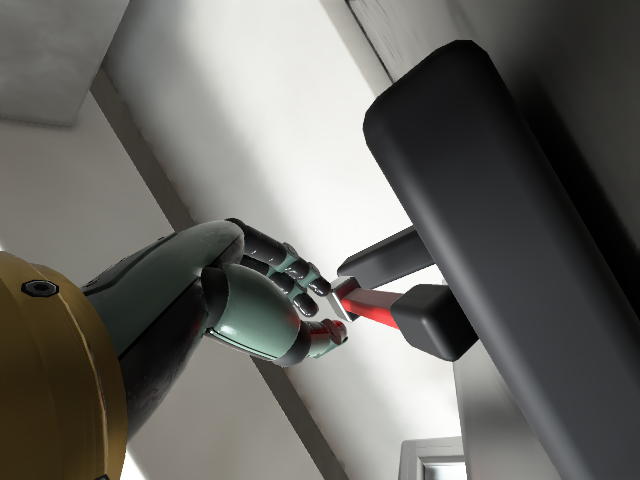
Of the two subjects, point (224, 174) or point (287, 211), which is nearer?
point (287, 211)

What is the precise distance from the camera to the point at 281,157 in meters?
0.67

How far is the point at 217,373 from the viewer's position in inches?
26.32

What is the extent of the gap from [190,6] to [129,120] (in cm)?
67.8

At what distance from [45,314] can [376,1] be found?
9.48 inches

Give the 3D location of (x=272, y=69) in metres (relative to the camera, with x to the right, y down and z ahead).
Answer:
(-0.120, -0.431, 0.621)

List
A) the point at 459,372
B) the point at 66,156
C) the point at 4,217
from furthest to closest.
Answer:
the point at 66,156 → the point at 4,217 → the point at 459,372

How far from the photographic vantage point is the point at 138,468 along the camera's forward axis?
477 mm

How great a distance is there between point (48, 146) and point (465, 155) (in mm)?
909

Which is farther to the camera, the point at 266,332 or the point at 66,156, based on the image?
the point at 66,156

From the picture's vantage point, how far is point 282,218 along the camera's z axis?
0.72m

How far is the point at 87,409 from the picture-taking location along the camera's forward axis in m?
0.03

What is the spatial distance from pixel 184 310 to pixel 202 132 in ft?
2.77

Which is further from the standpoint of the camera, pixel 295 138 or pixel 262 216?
pixel 262 216

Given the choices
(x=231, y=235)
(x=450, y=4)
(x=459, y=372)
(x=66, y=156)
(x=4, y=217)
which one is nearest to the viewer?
(x=450, y=4)

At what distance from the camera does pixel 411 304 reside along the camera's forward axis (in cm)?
8.7

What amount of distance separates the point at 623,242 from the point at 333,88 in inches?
24.92

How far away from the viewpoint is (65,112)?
0.62m

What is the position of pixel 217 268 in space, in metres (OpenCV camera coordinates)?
(-0.034, 0.009, 0.081)

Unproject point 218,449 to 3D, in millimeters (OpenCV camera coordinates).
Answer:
(-244, 504, 591)

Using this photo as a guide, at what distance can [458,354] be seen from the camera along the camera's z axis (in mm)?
77

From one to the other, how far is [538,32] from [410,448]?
751mm

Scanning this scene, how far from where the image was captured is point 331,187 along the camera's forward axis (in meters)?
0.64
